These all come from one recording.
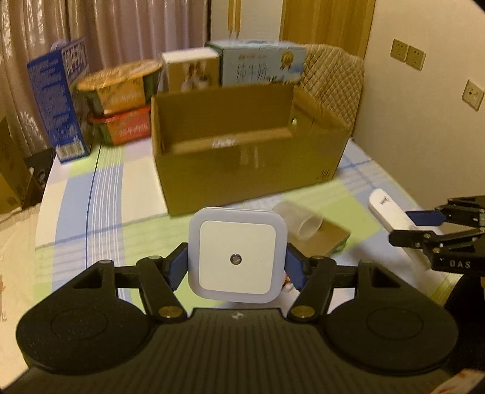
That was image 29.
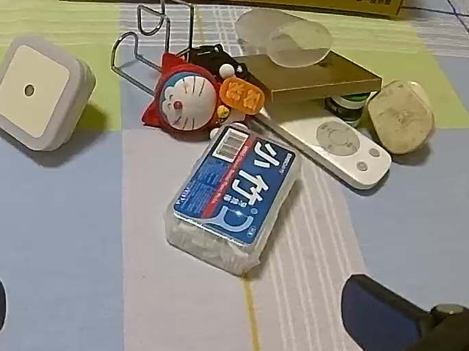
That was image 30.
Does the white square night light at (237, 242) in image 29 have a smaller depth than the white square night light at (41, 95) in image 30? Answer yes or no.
yes
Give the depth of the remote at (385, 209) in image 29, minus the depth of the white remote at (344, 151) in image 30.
-123 mm
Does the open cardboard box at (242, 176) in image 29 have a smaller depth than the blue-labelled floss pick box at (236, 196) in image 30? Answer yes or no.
no
